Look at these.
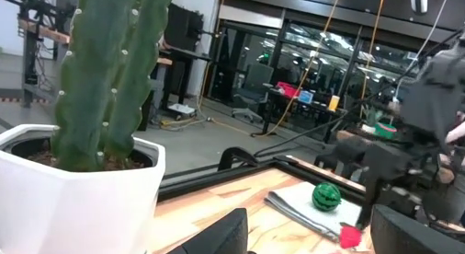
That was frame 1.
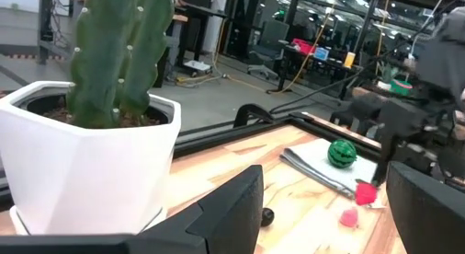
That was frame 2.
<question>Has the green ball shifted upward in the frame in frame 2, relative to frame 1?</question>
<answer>yes</answer>
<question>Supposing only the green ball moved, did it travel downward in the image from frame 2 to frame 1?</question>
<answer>yes</answer>
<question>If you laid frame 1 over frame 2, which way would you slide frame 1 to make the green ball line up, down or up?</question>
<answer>up</answer>
